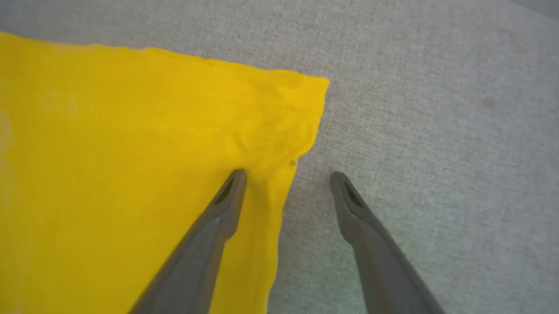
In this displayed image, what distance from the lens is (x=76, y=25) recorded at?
106 mm

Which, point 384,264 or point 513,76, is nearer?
point 384,264

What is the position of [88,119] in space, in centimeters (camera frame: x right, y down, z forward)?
(-9.7, -1.9, 10.5)

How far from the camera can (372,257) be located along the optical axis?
0.065 metres

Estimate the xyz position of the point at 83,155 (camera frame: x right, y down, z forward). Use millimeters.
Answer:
(-98, 0, 103)

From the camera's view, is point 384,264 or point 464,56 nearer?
point 384,264

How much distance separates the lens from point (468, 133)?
0.105 metres

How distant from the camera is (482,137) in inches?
4.13

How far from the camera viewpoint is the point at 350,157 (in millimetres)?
103

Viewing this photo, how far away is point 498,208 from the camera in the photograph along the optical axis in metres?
0.102

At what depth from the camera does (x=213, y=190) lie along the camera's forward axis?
4.02 inches

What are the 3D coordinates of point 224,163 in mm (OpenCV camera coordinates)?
(-27, 4, 103)

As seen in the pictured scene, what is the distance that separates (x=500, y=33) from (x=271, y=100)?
133 mm

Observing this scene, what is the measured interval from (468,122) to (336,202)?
0.081 m

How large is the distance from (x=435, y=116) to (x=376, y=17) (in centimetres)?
6.0

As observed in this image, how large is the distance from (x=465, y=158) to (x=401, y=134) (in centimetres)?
3.4

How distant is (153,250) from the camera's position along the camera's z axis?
0.324ft

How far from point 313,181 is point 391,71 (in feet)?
0.225

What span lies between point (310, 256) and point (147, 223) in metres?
0.079

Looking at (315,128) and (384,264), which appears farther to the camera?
(315,128)

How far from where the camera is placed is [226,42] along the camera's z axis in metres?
0.107
